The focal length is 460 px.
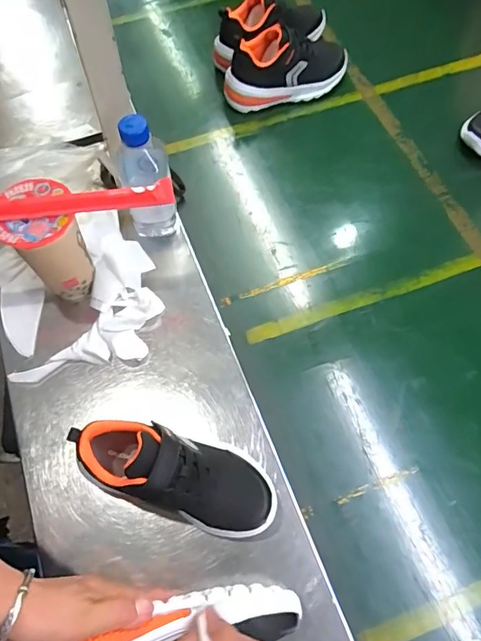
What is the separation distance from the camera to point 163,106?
799 mm

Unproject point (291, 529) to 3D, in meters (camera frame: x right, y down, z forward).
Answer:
(0.051, 0.213, 0.461)

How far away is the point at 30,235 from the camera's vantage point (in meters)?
0.466

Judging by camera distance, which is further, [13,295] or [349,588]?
[13,295]

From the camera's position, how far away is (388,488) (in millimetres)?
509

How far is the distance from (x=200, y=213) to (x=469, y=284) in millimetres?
379

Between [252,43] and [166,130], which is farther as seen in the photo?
[166,130]

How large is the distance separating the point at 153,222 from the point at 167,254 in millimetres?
44

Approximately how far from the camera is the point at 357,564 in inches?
18.52

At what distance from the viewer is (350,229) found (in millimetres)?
668

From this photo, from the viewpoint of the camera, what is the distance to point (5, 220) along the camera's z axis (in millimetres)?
469

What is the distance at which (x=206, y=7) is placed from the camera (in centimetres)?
88.9

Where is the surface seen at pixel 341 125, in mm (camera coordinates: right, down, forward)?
(158, -306, 758)

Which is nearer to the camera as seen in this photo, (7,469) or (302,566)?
(302,566)

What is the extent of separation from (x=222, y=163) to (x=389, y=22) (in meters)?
0.577

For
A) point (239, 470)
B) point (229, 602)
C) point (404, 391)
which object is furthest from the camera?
point (404, 391)

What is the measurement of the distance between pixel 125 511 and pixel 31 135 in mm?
611

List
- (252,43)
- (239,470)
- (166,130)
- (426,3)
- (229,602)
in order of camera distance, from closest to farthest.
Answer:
1. (229,602)
2. (239,470)
3. (252,43)
4. (166,130)
5. (426,3)

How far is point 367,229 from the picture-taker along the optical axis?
2.184 ft

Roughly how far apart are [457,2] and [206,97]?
0.577 metres

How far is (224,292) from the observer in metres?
0.613

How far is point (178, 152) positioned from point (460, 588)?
67.2cm

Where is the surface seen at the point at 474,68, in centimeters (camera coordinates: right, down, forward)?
(38.1, -41.0, 80.2)
